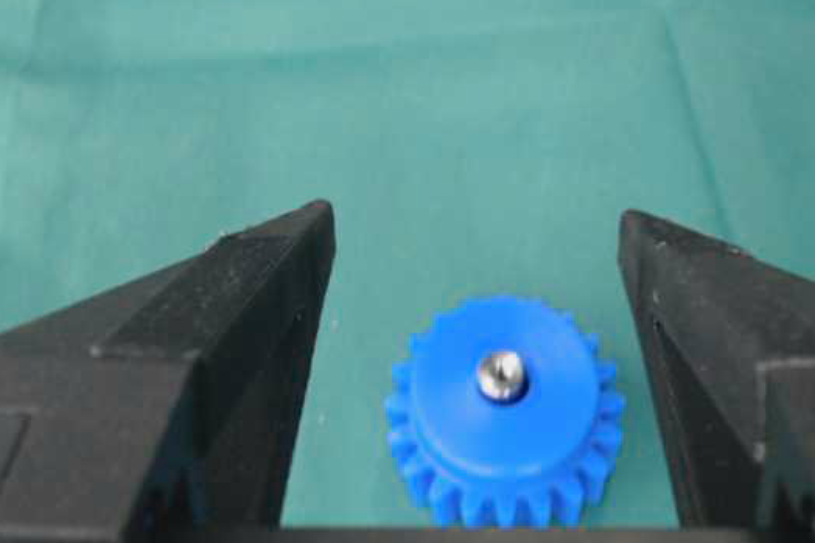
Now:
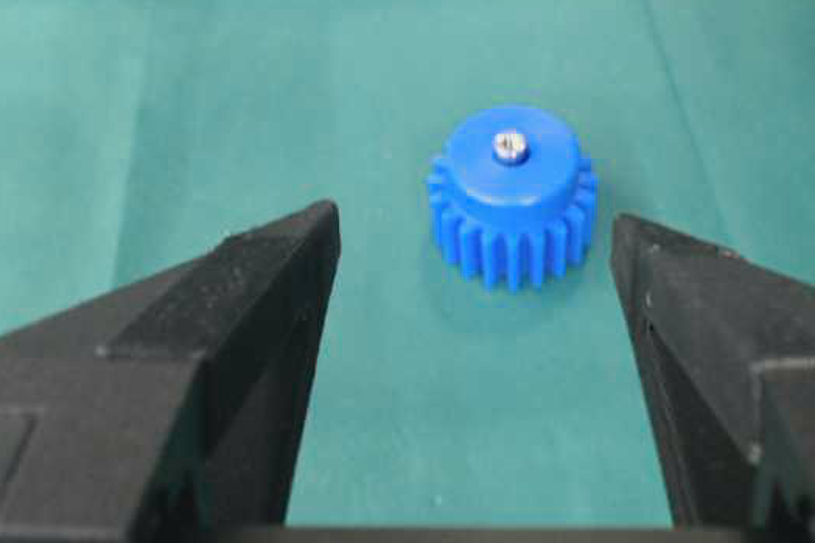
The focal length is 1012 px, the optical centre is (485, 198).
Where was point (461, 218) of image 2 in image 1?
[432, 472]
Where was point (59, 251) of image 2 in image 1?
out of view
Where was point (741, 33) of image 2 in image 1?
[807, 126]
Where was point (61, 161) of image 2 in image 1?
out of view
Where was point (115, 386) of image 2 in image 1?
on the gripper
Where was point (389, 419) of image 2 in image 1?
out of view
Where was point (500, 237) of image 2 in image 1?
[487, 501]
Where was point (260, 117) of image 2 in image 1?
[161, 260]
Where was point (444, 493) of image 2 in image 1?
out of view
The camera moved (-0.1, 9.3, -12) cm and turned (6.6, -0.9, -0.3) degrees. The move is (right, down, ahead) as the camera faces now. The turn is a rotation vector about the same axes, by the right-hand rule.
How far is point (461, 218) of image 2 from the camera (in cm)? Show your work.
Same point in image 1: (432, 472)
Lens distortion: small
Without the rotation = (432, 472) rotated by (-6.6, 0.9, 0.3) degrees = (444, 601)
Shift in y = 601 - 218 = 383 px
Pixels from centre = 601 - 198 = 403 px
Depth = (focal length · move down - pixels from centre · move ahead) / shift = (1012 · 9.3 - 403 · (-12)) / 383 = (9411.6 - (-4836)) / 383 = 14247.6 / 383 = 37.2 cm
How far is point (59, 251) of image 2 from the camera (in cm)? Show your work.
Same point in image 1: out of view, so can't triangulate
Depth by eye ≈ 40.2 cm
